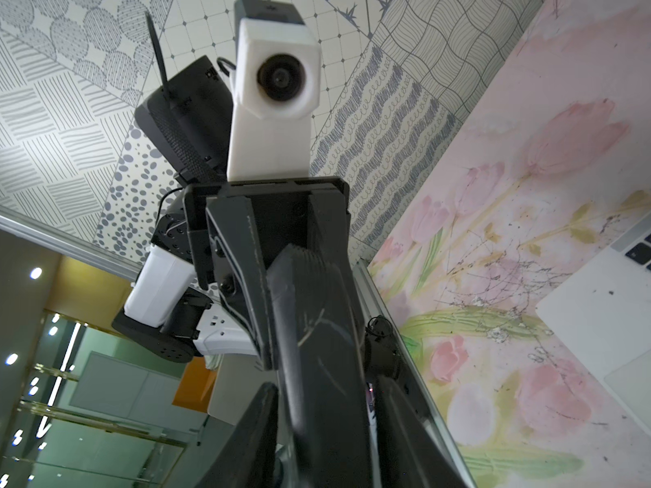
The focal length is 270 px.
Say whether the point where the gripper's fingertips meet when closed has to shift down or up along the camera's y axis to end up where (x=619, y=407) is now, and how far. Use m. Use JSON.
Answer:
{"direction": "down", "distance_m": 0.081}

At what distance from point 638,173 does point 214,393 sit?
2.502 ft

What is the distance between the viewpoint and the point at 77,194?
1.919 feet

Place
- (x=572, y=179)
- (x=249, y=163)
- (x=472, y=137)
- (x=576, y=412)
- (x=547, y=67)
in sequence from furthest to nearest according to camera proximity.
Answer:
(x=472, y=137)
(x=547, y=67)
(x=572, y=179)
(x=576, y=412)
(x=249, y=163)

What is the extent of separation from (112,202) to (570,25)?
36.39 inches

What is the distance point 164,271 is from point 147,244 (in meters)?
0.410

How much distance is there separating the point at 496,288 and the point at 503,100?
351mm

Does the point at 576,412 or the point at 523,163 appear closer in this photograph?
the point at 576,412

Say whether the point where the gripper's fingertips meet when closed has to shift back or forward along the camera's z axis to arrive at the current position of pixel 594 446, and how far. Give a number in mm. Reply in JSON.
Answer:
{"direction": "forward", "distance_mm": 146}

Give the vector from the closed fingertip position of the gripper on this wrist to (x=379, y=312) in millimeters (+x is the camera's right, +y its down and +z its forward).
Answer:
(114, 85, 488)

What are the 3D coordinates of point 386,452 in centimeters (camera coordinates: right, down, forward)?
(1.5, 4.8, 6.9)

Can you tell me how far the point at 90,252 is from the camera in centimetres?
62.1

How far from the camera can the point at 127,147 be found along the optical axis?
0.559 meters

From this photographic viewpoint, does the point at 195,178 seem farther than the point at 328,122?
No

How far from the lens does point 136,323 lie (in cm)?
39.3

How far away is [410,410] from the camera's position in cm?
7.3

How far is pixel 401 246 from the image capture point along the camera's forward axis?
0.609 metres

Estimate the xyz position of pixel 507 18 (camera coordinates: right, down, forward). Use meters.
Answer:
(0.382, -0.442, 0.566)

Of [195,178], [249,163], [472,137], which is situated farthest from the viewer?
[472,137]

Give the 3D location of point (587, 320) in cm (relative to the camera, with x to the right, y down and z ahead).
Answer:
(26.0, 7.0, 27.3)

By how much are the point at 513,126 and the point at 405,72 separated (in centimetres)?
24.2

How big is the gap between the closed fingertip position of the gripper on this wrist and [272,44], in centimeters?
13.0

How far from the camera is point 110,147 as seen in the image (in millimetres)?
555

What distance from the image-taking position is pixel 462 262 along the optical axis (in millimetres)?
443

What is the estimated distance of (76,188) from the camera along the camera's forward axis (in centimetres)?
57.9

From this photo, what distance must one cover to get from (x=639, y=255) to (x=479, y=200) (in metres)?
0.224

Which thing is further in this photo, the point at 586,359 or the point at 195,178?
the point at 586,359
